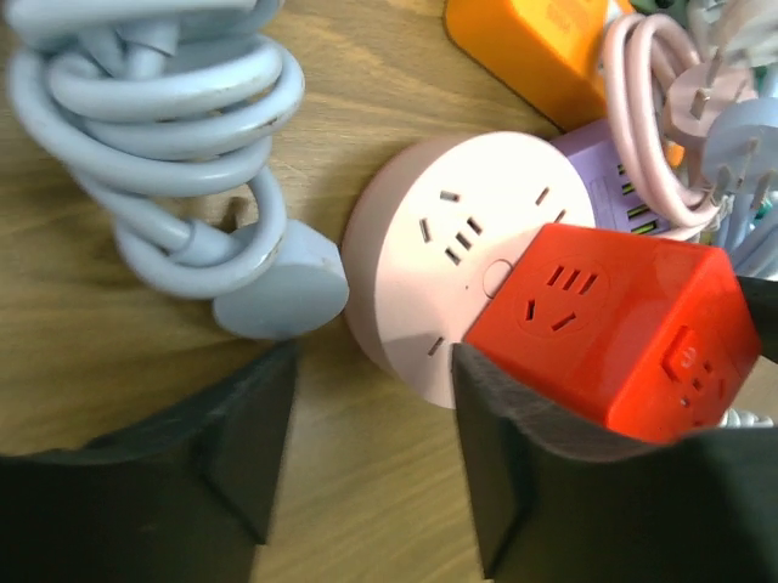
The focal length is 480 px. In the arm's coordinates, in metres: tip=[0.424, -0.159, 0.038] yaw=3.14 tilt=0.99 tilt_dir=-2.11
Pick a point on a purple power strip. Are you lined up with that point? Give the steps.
Purple power strip: pixel (587, 146)
Spot straight below the gripper: (367, 348)
Gap right in the picture: about 0.096 m
Gap up in the picture: about 0.072 m
Picture right, in the arm's axes = (cos(yaw), sin(yaw)) = (cos(3.14), sin(3.14)) = (-1.000, 0.002)
Picture up, in the arm's axes = (-sin(yaw), cos(yaw)) = (-0.002, -1.000)
Move = gap right * picture right + gap up * picture up = 0.096 * (-1.000, 0.002) + 0.072 * (-0.002, -1.000) = (-0.096, -0.072) m
New position = tip + move = (0.424, -0.159) + (-0.096, -0.072) = (0.328, -0.231) m
Distance to move = sqrt((-0.096)^2 + (-0.072)^2) = 0.120 m
Lined up (within 0.02 m)? 0.120 >= 0.02, so no
